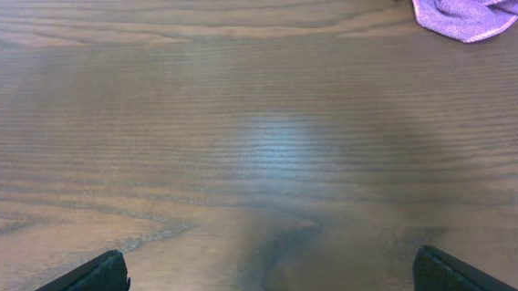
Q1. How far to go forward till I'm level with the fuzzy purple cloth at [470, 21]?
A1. 21.5 cm.

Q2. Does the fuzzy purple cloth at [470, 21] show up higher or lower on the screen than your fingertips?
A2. Higher.

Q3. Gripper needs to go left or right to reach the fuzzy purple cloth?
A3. Right.

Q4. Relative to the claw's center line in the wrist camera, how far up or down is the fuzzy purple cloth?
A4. Up by 7.8 cm.

